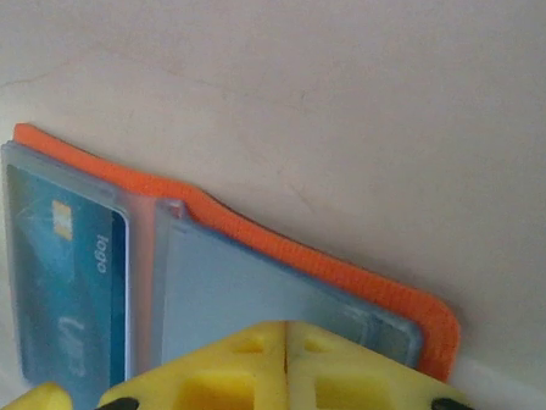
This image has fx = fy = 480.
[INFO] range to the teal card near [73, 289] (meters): 0.148
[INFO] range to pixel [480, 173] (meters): 0.085
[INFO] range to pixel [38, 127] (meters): 0.153
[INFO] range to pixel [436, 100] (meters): 0.085
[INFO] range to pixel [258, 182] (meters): 0.112
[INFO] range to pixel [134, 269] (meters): 0.133
